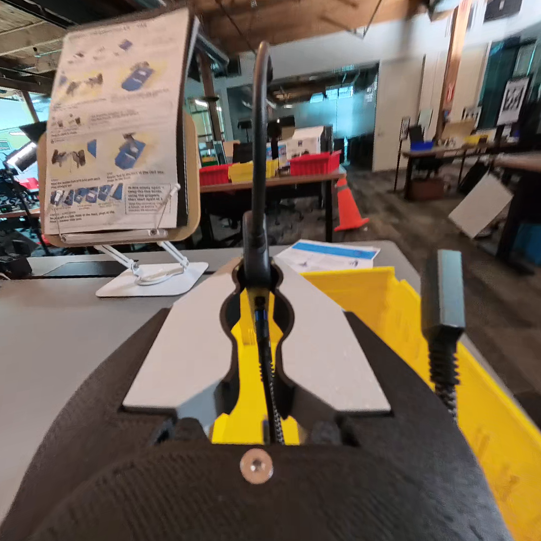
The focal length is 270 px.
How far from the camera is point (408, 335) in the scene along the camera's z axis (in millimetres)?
271

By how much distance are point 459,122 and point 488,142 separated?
425 millimetres

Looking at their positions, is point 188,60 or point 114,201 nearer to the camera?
point 114,201

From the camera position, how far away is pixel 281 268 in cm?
12.0

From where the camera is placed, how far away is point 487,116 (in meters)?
4.85

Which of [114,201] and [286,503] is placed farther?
[114,201]

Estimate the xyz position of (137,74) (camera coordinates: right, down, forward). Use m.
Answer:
(-0.254, -0.369, 0.512)

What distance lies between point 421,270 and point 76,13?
4301 mm

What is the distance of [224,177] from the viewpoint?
6.120ft

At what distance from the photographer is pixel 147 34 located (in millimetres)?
534

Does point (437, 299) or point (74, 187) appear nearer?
point (437, 299)

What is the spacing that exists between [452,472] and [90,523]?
65mm

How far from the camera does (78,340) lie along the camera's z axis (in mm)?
428

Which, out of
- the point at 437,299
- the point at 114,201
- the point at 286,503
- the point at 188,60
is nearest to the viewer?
the point at 286,503

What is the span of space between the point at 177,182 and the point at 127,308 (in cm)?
26.1

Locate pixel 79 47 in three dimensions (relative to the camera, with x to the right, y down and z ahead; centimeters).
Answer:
(-39.5, -45.7, 55.6)

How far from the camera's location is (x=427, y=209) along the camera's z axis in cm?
360.6

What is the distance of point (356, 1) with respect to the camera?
17.106ft

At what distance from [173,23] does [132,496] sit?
0.72 m

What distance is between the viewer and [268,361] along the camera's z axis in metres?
0.14

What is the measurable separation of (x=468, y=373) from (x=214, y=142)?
3.75 m

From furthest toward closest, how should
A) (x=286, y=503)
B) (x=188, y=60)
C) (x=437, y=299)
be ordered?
(x=188, y=60), (x=437, y=299), (x=286, y=503)

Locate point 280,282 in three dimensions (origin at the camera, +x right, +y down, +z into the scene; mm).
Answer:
(4, 6, 112)
